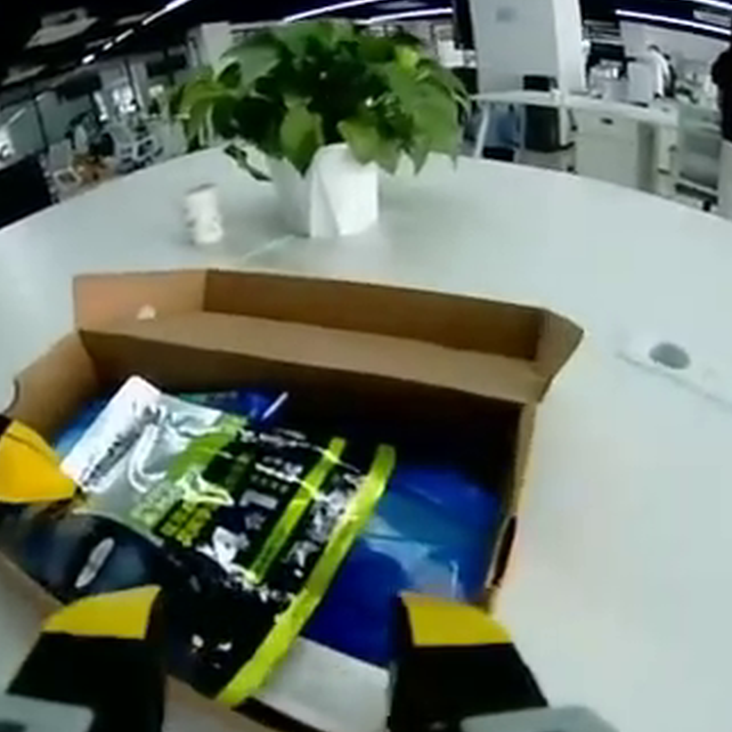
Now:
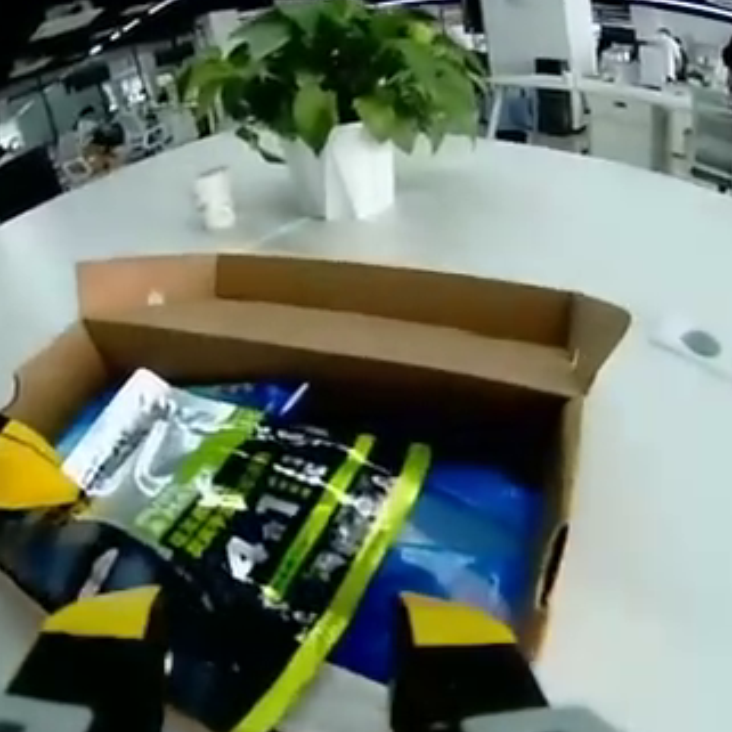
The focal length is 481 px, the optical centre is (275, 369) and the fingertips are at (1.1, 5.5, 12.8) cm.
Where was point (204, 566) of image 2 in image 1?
[192, 553]
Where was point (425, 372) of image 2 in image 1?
[395, 382]
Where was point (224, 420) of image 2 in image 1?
[210, 424]
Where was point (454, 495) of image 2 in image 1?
[420, 494]
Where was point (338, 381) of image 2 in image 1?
[315, 390]
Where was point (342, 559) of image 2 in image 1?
[316, 546]
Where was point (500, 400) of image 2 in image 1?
[463, 407]
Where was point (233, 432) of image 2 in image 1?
[219, 435]
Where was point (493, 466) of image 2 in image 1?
[454, 466]
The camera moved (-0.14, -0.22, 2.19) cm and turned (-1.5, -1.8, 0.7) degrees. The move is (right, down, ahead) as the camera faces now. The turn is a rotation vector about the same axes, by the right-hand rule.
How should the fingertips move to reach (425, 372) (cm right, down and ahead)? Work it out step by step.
Same point in image 1: (395, 382)
Lens distortion: too large to triangulate
Estimated depth ≈ 18.7 cm
Right of the camera ≈ 6.0 cm
Down from the camera ≈ 0.1 cm
Offset = (right, down, depth) − fingertips = (6.0, 0.1, 18.7) − (1.1, 5.5, 12.8) = (4.9, -5.4, 5.9) cm
If I closed now, would that point be between the fingertips? no
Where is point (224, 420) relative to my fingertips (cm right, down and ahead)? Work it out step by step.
Same point in image 1: (210, 424)
Lens distortion: small
Without the rotation = (210, 424) rotated by (1.5, 1.8, -0.7) degrees = (226, 412)
Shift in y = 412 − 420 = -8 px, too small to triangulate
Estimated depth ≈ 20.4 cm
Right of the camera = (x − centre x) × depth ÷ focal length = (224 − 275) × 20.4 ÷ 481 = -2.2 cm
Down from the camera = (y − centre y) × depth ÷ focal length = (420 − 369) × 20.4 ÷ 481 = 2.2 cm
Offset = (right, down, depth) − fingertips = (-2.2, 2.2, 20.4) − (1.1, 5.5, 12.8) = (-3.3, -3.3, 7.6) cm
If I closed now, would that point be between the fingertips? no
